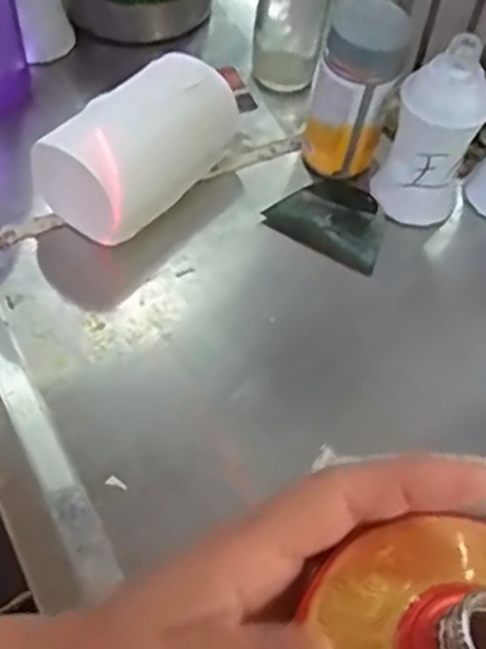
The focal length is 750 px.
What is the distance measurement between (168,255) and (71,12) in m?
0.239

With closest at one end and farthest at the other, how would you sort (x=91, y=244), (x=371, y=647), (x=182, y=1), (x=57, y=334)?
1. (x=371, y=647)
2. (x=57, y=334)
3. (x=91, y=244)
4. (x=182, y=1)

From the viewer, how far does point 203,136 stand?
520 mm

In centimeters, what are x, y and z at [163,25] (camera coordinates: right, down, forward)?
(-6.7, -24.5, 63.6)

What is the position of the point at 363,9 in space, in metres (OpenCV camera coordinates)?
(0.075, -0.197, 0.493)

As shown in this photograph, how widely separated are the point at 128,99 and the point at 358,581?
1.252ft

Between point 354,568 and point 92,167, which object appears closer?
point 354,568

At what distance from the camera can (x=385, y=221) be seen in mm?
527

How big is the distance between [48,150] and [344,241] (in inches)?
7.95

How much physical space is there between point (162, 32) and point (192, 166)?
178 millimetres

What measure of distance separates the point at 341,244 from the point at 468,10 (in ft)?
0.551

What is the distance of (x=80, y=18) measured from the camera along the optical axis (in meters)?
0.623

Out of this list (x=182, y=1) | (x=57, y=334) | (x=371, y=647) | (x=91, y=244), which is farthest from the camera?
(x=182, y=1)

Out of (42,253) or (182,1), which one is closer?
(42,253)

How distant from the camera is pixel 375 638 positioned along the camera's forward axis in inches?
7.65

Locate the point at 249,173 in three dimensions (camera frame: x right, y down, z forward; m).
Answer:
(0.004, -0.109, 0.556)

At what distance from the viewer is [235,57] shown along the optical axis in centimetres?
67.8

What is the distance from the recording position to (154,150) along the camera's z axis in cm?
49.5

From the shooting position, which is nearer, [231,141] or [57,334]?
[57,334]

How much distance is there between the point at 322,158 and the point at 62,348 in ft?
0.767

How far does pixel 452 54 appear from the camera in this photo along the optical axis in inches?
18.24

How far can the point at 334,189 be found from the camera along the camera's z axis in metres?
0.534

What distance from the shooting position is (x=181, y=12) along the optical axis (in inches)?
25.13
